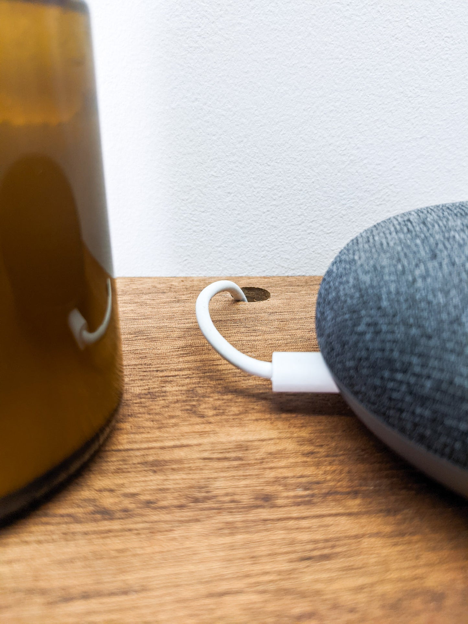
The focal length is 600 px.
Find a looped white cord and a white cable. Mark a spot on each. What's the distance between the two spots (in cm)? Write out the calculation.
Looped white cord: at (216, 335), depth ~ 12.6 cm
White cable: at (282, 360), depth ~ 11.6 cm
Difference across the image ~ 1.4 cm
Depth difference = 12.6 - 11.6 = 1.0 cm
Straight-line distance = sqrt(difference across the image**2 + depth difference**2) = sqrt(1.4**2 + 1.0**2) = 1.7 cm
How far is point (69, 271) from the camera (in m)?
0.09
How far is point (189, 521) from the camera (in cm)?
9.4
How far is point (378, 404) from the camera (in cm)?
9.2
